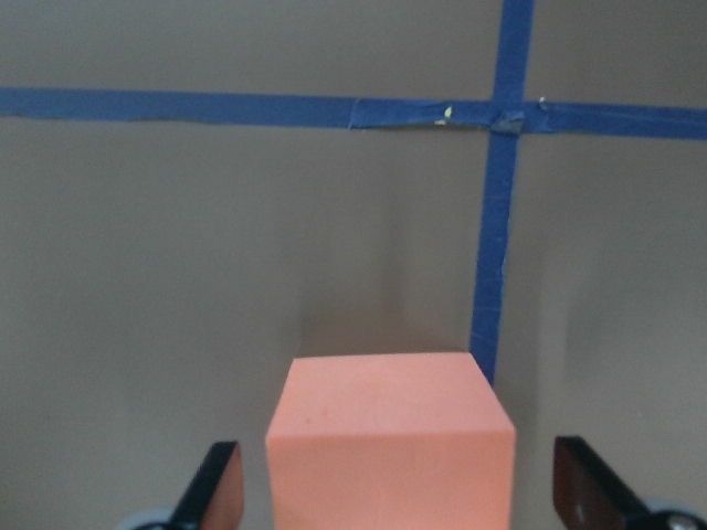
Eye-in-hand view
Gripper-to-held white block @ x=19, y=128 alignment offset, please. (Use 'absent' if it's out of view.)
absent

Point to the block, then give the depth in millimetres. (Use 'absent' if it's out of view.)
x=389, y=436, 120 mm

